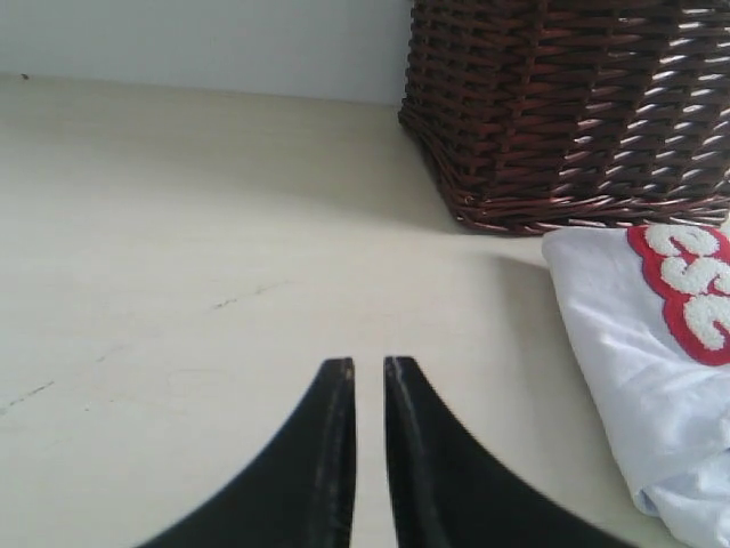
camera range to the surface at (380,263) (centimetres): 43.0
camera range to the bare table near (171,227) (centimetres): 43.4
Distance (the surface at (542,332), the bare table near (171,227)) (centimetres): 28.5
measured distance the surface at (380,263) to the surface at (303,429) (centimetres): 34.5
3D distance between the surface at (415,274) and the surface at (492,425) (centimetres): 13.5
